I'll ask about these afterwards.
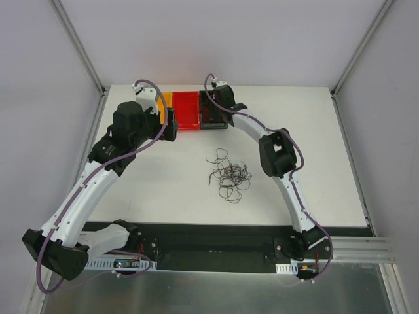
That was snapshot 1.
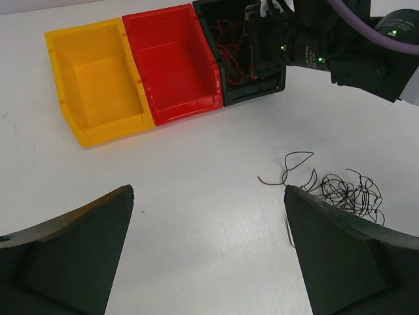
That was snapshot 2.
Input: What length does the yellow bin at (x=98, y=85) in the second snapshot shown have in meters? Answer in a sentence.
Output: Based on the photo, the length of the yellow bin at (x=98, y=85) in the second snapshot shown is estimated at 0.187 metres.
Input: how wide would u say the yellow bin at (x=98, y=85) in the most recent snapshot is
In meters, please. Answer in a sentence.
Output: A gripper closing on the yellow bin at (x=98, y=85) in the most recent snapshot needs an opening of about 0.120 metres.
